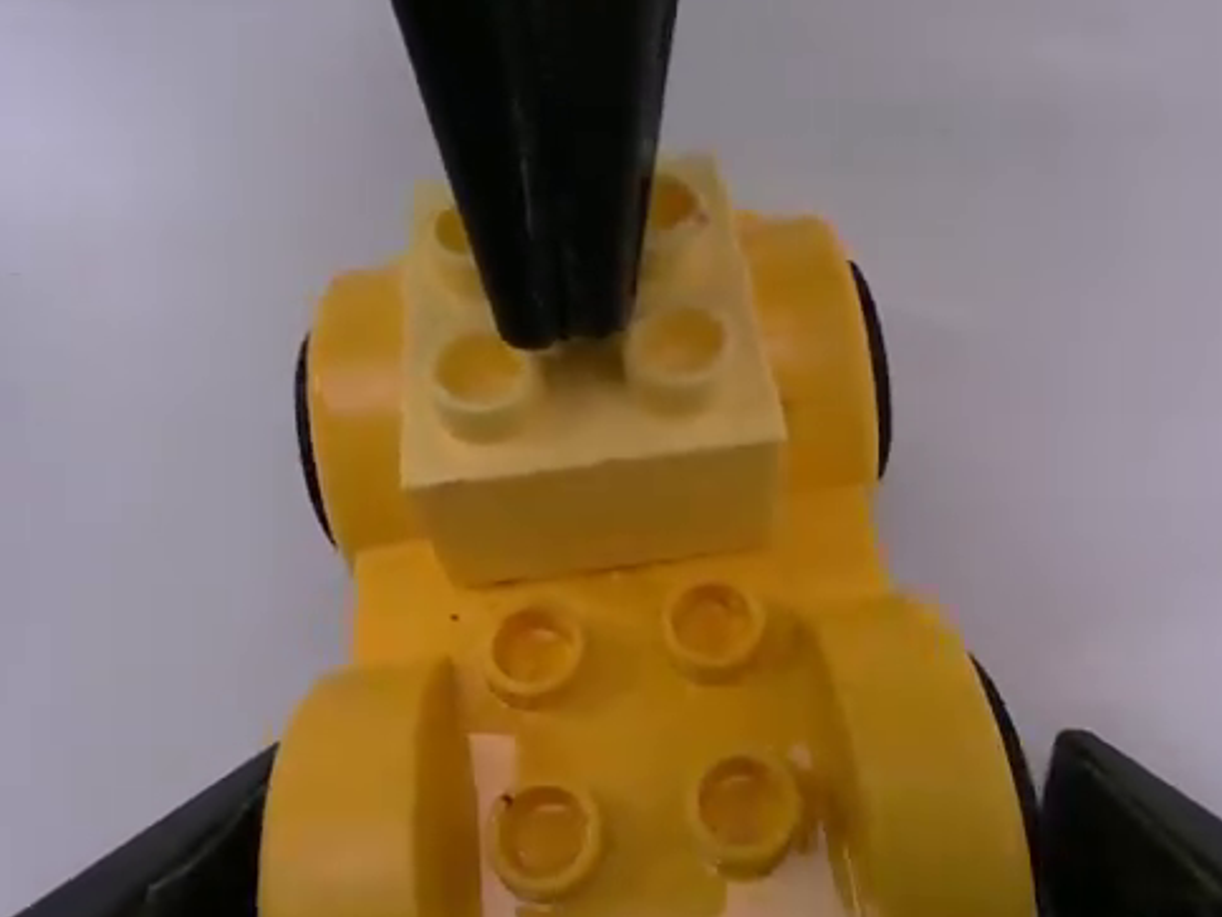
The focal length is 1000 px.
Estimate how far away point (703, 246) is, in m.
0.091
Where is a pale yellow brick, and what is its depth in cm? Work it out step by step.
Location: (587, 486)
Opposite edges: (401, 420), (766, 342)
Span in the image = √((766 − 401)² + (420 − 342)²) = 373 px
True span ≈ 3.2 cm
Depth = focal length × true span / span in the image = 1000 × 3.2 / 373 = 8.6 cm
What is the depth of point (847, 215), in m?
0.151
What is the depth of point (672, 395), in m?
0.083
